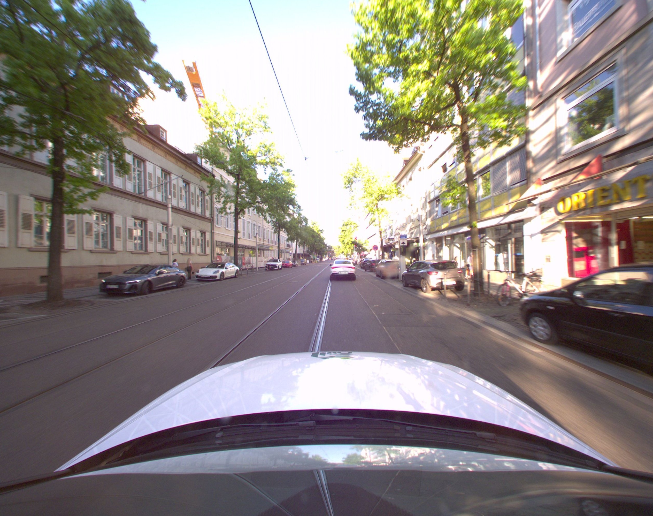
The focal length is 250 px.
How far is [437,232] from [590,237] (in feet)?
36.2

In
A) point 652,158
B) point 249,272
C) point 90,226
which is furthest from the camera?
point 249,272

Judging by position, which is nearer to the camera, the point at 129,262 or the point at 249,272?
the point at 129,262

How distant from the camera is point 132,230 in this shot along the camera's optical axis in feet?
58.3

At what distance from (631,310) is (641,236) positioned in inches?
423

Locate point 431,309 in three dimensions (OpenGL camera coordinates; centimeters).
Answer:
(316, -153, -750)

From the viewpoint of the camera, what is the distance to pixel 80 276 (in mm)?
14140

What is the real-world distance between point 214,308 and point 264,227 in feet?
147

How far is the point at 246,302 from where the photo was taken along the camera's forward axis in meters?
9.23

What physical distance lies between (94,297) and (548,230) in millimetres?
19679

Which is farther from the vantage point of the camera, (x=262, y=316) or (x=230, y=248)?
(x=230, y=248)

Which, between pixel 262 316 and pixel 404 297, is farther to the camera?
pixel 404 297

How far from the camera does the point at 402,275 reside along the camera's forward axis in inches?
550

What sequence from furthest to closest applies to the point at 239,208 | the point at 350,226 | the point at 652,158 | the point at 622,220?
the point at 350,226 > the point at 239,208 > the point at 622,220 > the point at 652,158

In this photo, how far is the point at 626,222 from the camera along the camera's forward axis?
9629mm

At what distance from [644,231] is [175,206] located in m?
29.2

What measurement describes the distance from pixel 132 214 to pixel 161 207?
10.4 ft

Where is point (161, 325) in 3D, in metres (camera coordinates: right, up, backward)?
(-4.09, -1.65, -6.26)

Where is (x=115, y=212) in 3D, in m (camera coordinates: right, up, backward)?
(-13.78, 2.94, -16.51)

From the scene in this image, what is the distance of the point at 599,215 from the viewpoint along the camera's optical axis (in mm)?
9577

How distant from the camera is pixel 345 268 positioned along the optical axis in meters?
16.6

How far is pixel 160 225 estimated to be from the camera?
67.7 feet

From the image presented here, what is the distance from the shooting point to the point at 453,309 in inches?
295
